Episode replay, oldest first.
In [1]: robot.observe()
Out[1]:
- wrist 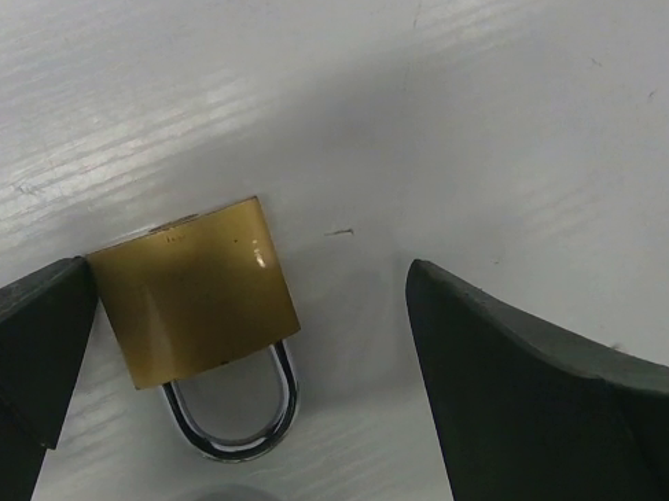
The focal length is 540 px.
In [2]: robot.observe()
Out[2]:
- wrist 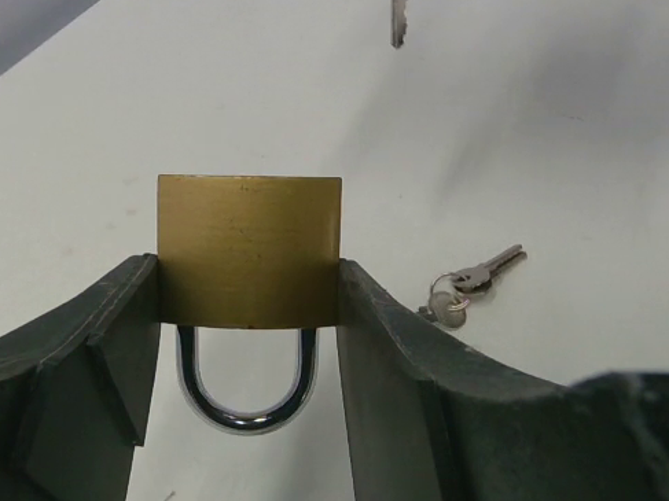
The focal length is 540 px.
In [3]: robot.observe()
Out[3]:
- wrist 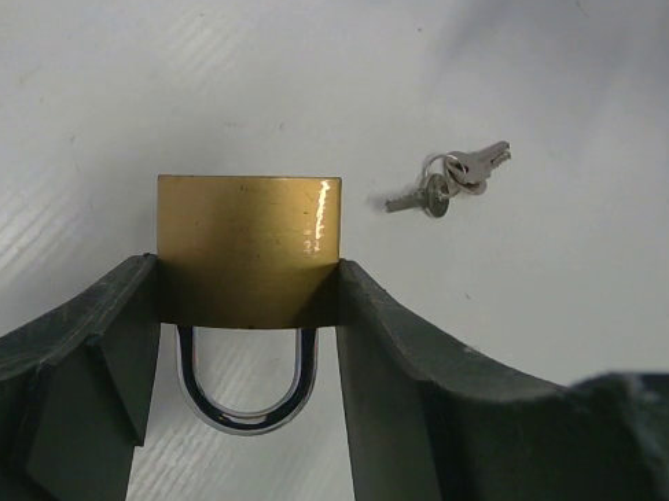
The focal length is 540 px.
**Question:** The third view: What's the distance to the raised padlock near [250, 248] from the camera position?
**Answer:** around 13.8 centimeters

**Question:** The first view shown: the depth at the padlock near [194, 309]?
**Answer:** around 14.7 centimeters

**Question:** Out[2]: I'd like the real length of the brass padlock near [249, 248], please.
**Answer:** around 7.1 centimeters

